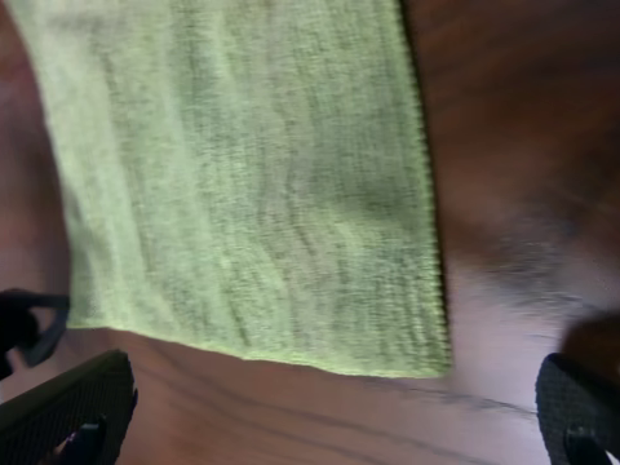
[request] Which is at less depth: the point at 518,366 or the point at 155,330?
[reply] the point at 518,366
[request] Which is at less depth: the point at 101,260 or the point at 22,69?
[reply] the point at 101,260
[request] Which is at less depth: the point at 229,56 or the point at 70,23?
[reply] the point at 229,56
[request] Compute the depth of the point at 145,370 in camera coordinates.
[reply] approximately 10.8 inches
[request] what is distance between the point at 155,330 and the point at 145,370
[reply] approximately 1.9 inches
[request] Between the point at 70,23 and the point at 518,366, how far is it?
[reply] approximately 11.8 inches
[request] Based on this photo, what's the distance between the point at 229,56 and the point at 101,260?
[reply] approximately 7.5 inches
